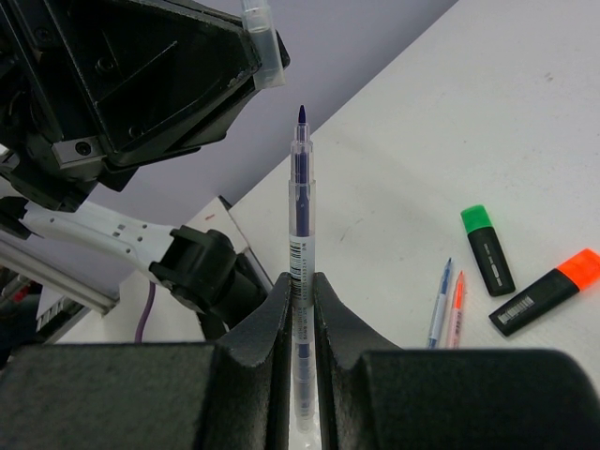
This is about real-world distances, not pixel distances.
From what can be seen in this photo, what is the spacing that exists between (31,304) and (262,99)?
107.7 centimetres

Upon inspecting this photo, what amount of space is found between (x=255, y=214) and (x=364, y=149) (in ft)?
0.708

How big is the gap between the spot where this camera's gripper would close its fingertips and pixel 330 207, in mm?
411

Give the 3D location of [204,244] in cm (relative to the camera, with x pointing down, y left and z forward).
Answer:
(1.5, 11.6, 41.8)

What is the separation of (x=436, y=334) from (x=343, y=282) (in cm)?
13.5

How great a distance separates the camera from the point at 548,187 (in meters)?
0.390

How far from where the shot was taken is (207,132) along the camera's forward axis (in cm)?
15.6

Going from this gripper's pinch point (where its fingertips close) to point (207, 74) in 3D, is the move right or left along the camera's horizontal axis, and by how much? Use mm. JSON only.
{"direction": "left", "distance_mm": 32}

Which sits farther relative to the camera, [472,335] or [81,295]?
[81,295]

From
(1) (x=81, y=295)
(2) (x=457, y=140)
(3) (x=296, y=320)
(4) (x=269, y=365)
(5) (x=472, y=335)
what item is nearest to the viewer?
(4) (x=269, y=365)

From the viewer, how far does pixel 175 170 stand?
0.673 m

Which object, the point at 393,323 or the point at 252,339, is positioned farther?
the point at 393,323

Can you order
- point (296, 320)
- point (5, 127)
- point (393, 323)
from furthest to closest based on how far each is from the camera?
point (393, 323)
point (5, 127)
point (296, 320)

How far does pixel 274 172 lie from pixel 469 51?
38.8 centimetres

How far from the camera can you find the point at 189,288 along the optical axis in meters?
0.399

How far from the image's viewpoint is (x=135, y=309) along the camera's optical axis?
65.4 centimetres

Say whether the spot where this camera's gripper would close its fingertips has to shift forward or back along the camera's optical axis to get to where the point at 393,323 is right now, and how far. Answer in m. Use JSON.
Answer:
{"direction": "forward", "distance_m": 0.245}

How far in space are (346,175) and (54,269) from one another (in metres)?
0.532

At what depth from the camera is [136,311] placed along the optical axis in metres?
0.648

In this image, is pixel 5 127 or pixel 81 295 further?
pixel 81 295

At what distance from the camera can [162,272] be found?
400 mm

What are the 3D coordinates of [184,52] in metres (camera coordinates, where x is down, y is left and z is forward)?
(-0.061, 0.042, 0.124)

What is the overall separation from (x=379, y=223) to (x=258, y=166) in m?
0.341

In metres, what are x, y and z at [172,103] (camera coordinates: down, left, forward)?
(-0.048, 0.051, 0.138)

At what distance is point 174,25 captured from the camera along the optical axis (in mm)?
123

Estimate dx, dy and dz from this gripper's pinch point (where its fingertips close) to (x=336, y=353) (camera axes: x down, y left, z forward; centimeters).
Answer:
(0.7, -0.7, -7.5)

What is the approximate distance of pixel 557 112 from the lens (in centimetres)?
43.9
